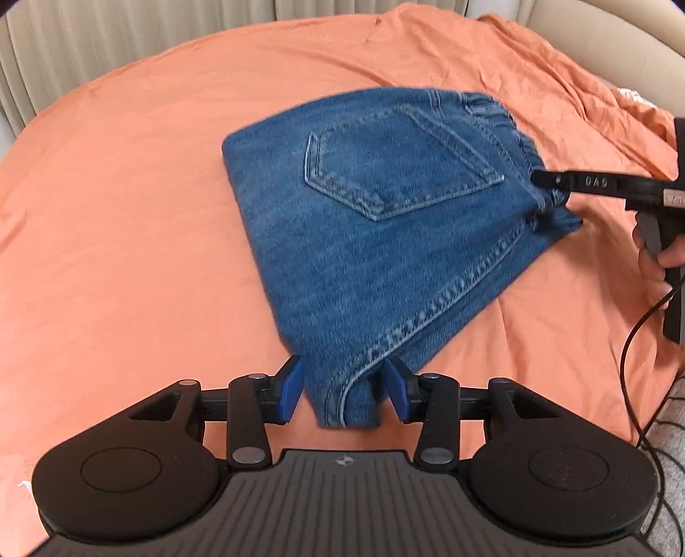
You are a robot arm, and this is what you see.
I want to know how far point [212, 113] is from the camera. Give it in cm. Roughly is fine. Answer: about 35 centimetres
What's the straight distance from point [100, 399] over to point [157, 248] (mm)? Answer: about 129 millimetres
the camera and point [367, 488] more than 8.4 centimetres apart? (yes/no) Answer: no
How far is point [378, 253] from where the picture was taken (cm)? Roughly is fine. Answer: about 18 centimetres
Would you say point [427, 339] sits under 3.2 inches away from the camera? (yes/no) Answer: no
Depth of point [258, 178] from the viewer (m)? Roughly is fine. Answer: about 0.23 metres
